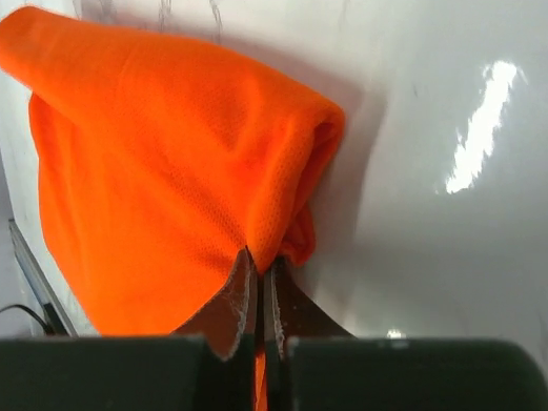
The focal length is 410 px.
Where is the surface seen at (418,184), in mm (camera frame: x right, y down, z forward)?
(38, -6, 109)

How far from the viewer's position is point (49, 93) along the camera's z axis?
0.193 metres

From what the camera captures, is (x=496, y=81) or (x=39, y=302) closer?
(x=496, y=81)

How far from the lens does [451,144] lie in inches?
3.91

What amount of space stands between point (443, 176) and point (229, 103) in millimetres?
69

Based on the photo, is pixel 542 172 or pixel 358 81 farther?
pixel 358 81

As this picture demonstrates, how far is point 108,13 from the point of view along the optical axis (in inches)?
8.65

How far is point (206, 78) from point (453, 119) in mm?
81

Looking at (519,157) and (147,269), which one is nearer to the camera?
(519,157)

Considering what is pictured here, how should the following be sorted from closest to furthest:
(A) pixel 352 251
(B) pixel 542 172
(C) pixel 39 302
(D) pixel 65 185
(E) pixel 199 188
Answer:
(B) pixel 542 172
(A) pixel 352 251
(E) pixel 199 188
(D) pixel 65 185
(C) pixel 39 302

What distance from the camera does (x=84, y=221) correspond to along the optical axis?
0.763 feet

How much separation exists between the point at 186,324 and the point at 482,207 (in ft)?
0.238

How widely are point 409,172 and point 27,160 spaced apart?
0.483 meters

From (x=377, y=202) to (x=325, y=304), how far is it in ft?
0.154

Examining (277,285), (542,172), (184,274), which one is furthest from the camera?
(184,274)

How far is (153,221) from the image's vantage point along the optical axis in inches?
7.15

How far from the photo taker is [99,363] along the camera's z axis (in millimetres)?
33

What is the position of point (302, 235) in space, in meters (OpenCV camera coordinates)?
(0.010, 0.010, 0.141)

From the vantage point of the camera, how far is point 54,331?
0.563 metres

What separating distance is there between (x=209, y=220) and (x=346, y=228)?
5.1cm

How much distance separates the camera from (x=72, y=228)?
25.0 centimetres

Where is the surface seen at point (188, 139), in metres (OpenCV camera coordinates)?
(-0.030, -0.024, 0.147)

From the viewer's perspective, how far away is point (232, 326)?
0.082 m
